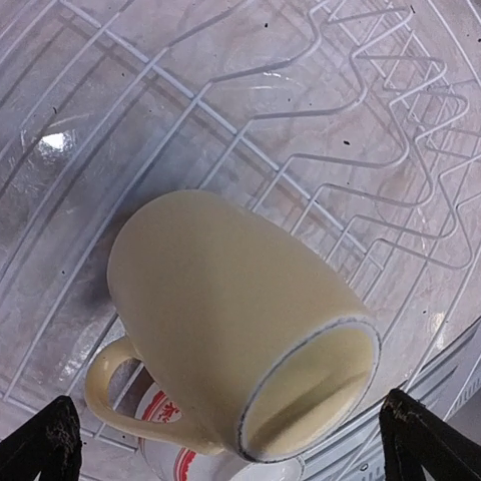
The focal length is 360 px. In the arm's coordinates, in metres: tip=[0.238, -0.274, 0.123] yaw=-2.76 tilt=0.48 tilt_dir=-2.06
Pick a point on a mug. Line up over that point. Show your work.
Mug: at (256, 338)
Where the gripper would land: (229, 416)
Gap right in the picture ≈ 0.007 m
Gap up in the picture ≈ 0.025 m
Picture right, in the arm's axes = (cos(yaw), sin(yaw)) = (cos(-2.76), sin(-2.76)) = (-0.928, -0.372)
Picture up, in the arm's axes = (-sin(yaw), cos(yaw)) = (0.372, -0.928)
Move = gap right × picture right + gap up × picture up = 0.007 × (-0.928, -0.372) + 0.025 × (0.372, -0.928) = (0.003, -0.026) m
Target = tip + move = (0.238, -0.274) + (0.003, -0.026) = (0.241, -0.300) m
Length of the move = √(0.003² + (-0.026)²) = 0.026 m
Already lined up (within 0.02 m)? 0.026 ≥ 0.02, so no
